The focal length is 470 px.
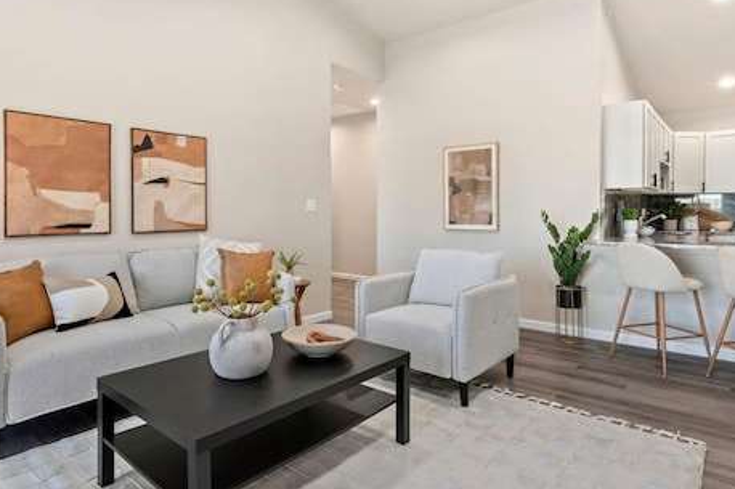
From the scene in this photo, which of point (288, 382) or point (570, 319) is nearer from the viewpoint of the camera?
point (288, 382)

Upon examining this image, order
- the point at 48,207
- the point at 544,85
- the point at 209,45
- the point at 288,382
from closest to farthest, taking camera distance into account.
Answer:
the point at 288,382 → the point at 48,207 → the point at 209,45 → the point at 544,85

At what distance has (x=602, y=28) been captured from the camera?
13.9 feet

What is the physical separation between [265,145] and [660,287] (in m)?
3.38

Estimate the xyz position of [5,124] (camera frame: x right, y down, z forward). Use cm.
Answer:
(-224, -74, 269)

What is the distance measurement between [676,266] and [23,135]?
15.2 feet

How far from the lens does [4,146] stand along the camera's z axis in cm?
270

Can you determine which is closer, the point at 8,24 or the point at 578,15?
the point at 8,24

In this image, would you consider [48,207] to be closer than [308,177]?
Yes

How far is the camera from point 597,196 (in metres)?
4.26

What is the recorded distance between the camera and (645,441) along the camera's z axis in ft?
8.31

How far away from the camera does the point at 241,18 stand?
398 centimetres

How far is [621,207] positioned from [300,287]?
359 cm

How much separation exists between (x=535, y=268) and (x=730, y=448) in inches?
92.0

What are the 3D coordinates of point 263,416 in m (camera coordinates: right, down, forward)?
(-0.38, 0.61, 1.69)

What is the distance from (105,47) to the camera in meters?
3.14

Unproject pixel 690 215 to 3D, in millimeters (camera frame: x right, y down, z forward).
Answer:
(3974, -377, 6097)

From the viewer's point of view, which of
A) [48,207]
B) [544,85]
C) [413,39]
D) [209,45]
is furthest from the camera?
[413,39]

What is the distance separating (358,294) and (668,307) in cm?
269

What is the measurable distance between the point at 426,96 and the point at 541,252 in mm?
2122

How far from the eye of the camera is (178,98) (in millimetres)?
3605

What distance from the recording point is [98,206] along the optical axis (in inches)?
124

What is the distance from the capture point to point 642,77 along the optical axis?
5584 millimetres
